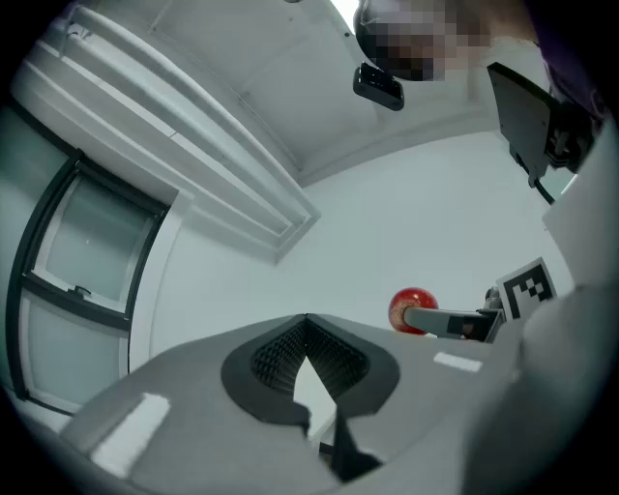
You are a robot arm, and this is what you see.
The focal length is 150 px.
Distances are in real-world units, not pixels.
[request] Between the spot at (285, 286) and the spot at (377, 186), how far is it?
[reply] They're about 120.6 centimeters apart.
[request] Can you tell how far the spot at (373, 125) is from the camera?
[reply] About 144.8 centimeters.
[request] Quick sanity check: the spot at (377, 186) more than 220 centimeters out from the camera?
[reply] No
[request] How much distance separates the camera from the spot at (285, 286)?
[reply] 129.9 centimeters or so.
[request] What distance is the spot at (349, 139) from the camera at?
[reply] It's roughly 159.0 centimeters from the lens.
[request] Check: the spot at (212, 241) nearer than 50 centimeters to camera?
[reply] No
